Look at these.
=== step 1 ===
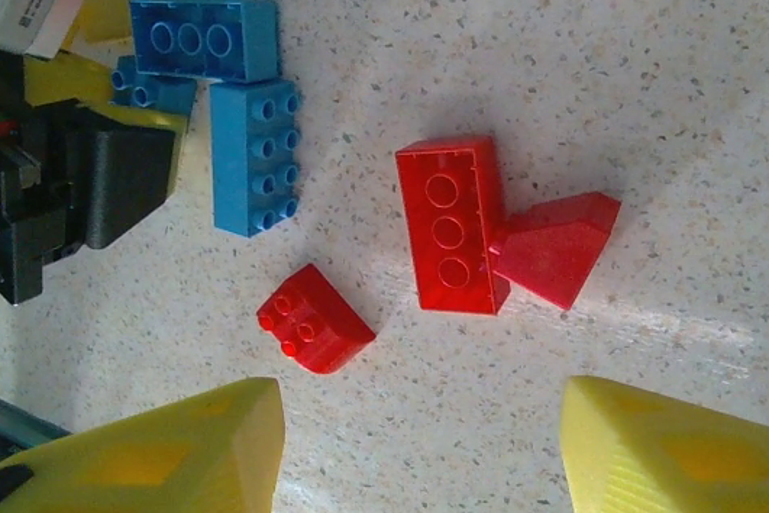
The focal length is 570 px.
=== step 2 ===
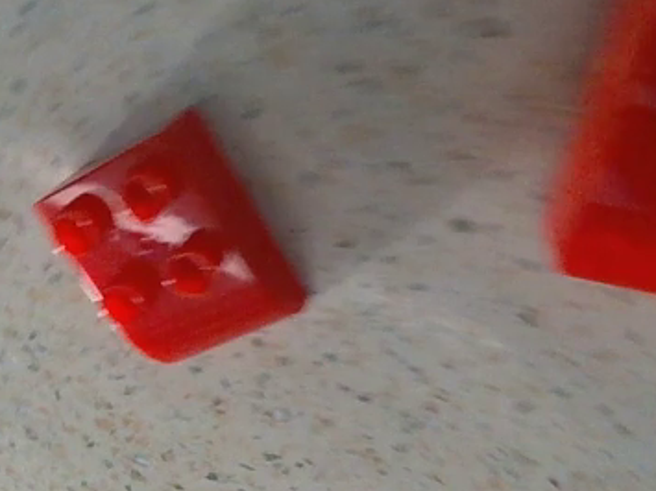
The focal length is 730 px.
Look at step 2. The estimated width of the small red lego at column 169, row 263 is 3.6 cm.
